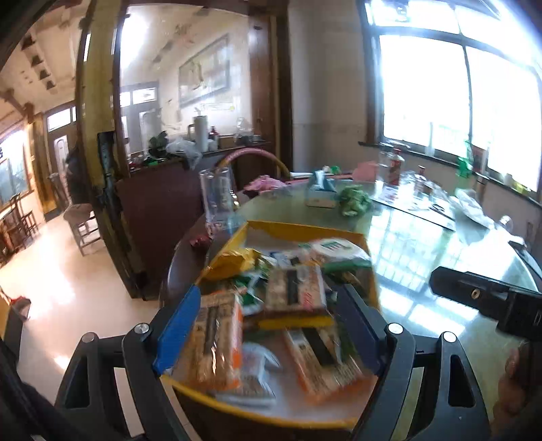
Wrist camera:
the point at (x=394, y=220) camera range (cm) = 50.0
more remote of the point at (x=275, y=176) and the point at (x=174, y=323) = point at (x=275, y=176)
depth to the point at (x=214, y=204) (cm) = 54.0
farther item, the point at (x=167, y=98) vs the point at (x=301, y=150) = point at (x=301, y=150)
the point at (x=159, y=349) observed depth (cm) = 6.0
